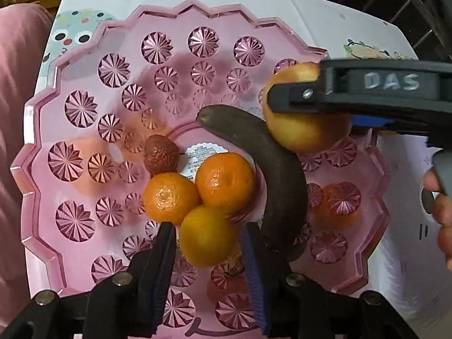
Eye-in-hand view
the orange at (207, 235), width
[millimetres]
40
Of the two, the orange at (207, 235) and the banana at (266, 170), which is closest to the camera?
orange
